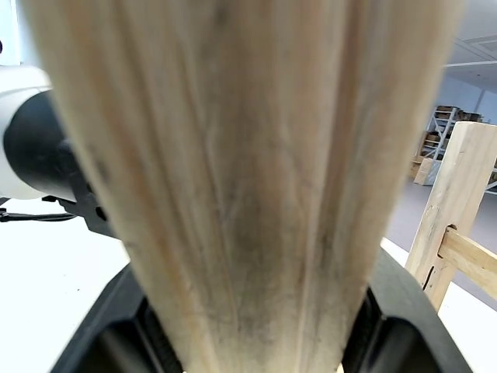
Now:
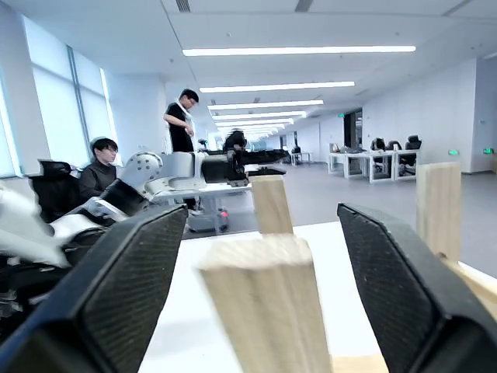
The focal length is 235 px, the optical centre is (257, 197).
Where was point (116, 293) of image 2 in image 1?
on the gripper
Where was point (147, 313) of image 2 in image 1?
on the gripper
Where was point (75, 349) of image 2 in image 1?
on the gripper
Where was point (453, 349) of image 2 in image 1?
on the gripper
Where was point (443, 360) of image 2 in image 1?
on the gripper
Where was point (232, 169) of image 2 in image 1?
moved
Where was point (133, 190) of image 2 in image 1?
moved
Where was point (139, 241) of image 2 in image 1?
on the gripper
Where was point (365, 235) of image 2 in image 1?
on the gripper
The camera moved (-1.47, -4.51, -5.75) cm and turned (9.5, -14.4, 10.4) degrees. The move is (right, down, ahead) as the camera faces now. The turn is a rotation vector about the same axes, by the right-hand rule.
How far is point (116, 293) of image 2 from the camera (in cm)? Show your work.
In image 1: it moves with the camera, so can't triangulate
Estimated depth ≈ 6.0 cm
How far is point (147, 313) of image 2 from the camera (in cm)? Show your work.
In image 1: it moves with the camera, so can't triangulate
Estimated depth ≈ 7.2 cm
